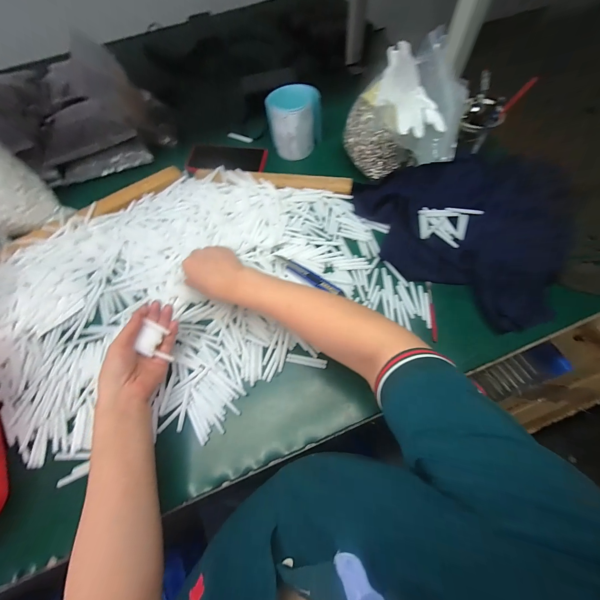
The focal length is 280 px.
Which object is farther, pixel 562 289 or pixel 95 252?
pixel 95 252

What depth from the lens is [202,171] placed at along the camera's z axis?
58.5 cm

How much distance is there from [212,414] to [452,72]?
646 millimetres

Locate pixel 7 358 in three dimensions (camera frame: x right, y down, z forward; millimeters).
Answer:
(-454, 90, 441)

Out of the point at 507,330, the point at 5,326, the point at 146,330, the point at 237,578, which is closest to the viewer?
the point at 237,578

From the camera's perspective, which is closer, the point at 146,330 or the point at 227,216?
the point at 146,330

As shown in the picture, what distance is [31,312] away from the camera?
1.546 ft

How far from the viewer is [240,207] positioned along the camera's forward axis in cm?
53.2

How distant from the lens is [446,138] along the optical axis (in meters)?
0.469

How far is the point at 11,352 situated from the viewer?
0.442 metres

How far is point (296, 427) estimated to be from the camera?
0.385m

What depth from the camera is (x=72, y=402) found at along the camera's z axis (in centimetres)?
40.6

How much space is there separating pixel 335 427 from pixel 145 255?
0.428m

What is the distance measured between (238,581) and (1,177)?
2.182ft

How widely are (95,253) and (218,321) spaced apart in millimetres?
273

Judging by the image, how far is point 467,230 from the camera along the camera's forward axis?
0.491 meters

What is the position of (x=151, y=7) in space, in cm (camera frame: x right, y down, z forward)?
(-40.3, -79.2, 77.0)

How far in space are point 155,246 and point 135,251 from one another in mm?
38

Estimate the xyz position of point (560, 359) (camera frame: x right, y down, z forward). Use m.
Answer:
(0.562, 0.128, 0.614)

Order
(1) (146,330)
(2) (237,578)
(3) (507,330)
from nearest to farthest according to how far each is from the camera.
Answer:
1. (2) (237,578)
2. (1) (146,330)
3. (3) (507,330)

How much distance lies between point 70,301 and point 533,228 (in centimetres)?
75.9

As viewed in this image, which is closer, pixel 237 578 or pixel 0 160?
pixel 237 578

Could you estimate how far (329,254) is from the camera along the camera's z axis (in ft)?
1.619
